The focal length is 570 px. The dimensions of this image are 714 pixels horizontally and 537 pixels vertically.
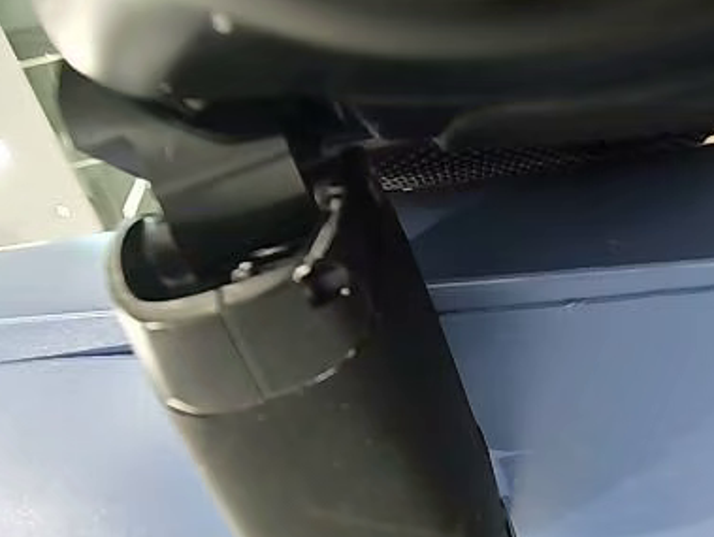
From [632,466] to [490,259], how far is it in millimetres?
51

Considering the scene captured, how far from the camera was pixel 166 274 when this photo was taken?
0.07 m

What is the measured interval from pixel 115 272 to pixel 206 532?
0.06 metres

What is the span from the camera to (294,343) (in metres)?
0.06

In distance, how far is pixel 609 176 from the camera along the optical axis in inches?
4.19

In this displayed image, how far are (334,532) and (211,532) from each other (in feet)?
0.18

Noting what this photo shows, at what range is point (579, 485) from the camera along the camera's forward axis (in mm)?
103

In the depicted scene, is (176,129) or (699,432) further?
(699,432)

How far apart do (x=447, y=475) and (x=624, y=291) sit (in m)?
0.04

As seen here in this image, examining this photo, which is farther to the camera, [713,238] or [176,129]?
[713,238]

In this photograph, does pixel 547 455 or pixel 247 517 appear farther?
pixel 547 455

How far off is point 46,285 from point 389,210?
8.8 centimetres

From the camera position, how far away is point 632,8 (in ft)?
0.16

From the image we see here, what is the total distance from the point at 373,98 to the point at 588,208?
0.06 meters

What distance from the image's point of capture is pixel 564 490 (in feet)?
0.34

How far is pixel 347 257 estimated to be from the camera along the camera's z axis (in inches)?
2.45

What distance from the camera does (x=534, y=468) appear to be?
0.10 m

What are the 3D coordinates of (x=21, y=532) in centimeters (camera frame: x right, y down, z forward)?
(-6.7, 5.4, 12.4)

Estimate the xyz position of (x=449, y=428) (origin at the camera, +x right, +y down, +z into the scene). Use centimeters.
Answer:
(1.2, 2.1, 7.1)

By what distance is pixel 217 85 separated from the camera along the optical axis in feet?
0.19

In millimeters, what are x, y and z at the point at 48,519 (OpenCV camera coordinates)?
(-61, 51, 122)
